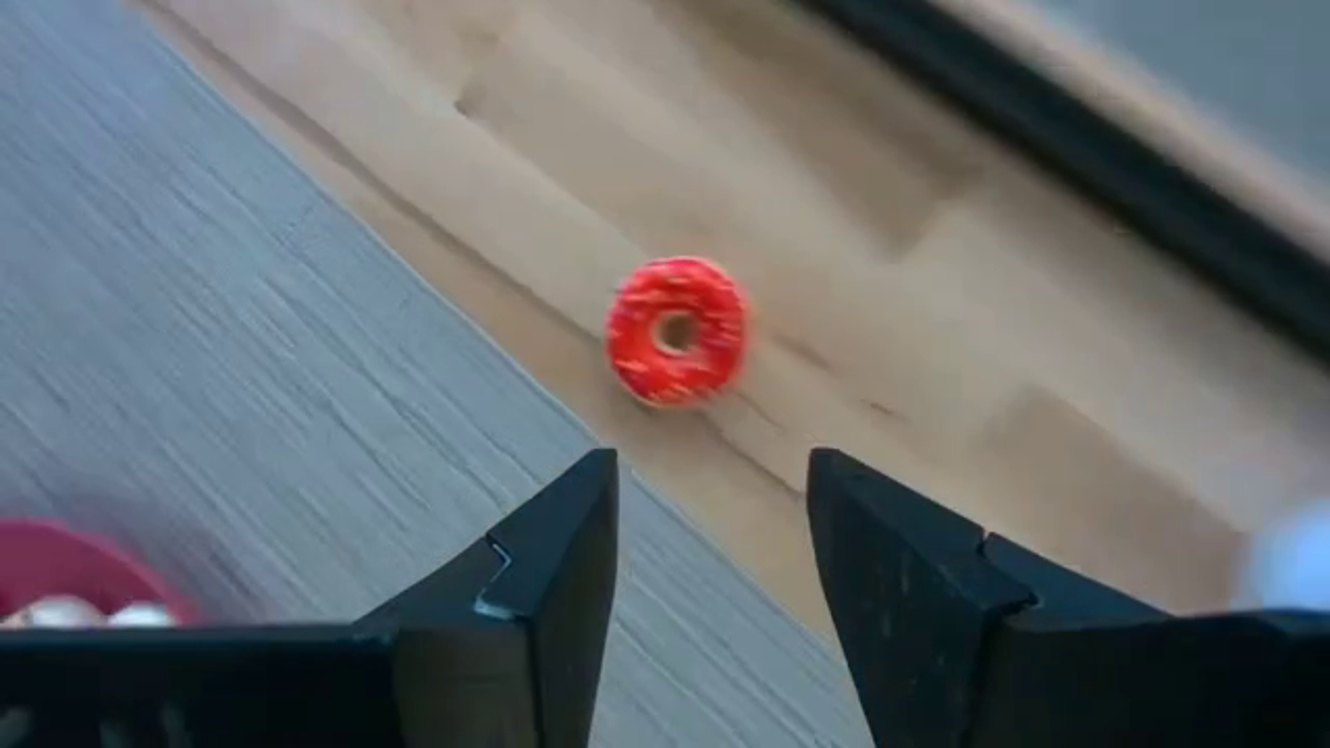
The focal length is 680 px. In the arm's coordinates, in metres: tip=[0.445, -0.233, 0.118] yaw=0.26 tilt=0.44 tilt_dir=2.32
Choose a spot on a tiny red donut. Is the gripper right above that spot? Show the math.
Tiny red donut: pixel (676, 325)
Where the gripper would land: (774, 441)
Error right in the picture ≈ -0.028 m
Error up in the picture ≈ 0.038 m
Picture right, in the arm's axes = (cos(yaw), sin(yaw)) = (cos(0.26), sin(0.26)) = (0.966, 0.257)
Picture up, in the arm's axes = (-sin(yaw), cos(yaw)) = (-0.257, 0.966)
Move = error right × picture right + error up × picture up = -0.028 × (0.966, 0.257) + 0.038 × (-0.257, 0.966) = (-0.037, 0.030) m
Goal = tip + move = (0.445, -0.233) + (-0.037, 0.030) = (0.408, -0.203) m
Length of the move = √((-0.037)² + 0.030²) = 0.048 m
Lined up (within 0.02 m)? 0.048 ≥ 0.02, so no
